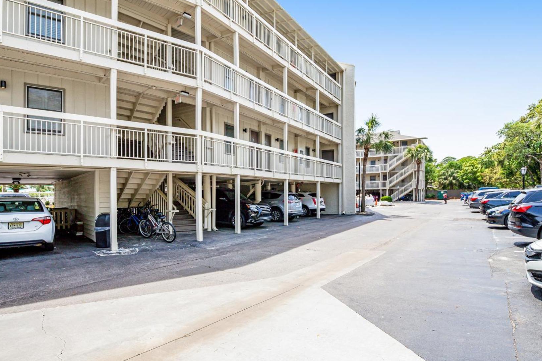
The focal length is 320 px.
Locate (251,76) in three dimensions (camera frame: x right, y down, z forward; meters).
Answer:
(-0.94, -4.80, 15.01)

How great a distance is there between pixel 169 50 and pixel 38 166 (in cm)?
572

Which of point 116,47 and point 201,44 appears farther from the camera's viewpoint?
point 201,44

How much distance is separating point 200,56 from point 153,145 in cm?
376

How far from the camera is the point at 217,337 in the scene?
12.1 feet

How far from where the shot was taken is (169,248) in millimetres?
9743

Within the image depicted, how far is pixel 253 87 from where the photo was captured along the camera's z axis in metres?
15.4

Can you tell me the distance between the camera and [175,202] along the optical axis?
14546 mm

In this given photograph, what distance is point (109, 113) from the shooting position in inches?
431

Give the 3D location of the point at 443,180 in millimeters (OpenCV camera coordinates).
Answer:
(36681, 27, 71432)

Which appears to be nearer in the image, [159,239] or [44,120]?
[44,120]

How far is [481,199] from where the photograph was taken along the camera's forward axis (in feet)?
77.2

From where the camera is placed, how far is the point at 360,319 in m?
4.36

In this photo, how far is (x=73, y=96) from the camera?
1017cm

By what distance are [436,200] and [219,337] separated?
2529 inches

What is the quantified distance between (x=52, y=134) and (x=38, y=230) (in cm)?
272

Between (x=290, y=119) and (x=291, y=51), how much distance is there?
417 cm

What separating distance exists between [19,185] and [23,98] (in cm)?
1676

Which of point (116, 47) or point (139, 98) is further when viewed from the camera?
point (139, 98)

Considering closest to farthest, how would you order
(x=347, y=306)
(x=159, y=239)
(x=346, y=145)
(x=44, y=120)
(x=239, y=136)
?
1. (x=347, y=306)
2. (x=44, y=120)
3. (x=159, y=239)
4. (x=239, y=136)
5. (x=346, y=145)

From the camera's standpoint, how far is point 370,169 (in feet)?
178

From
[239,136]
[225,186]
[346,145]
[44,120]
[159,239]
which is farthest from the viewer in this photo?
[346,145]

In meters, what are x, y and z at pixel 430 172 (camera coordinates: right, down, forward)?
(34.97, -1.65, 73.51)
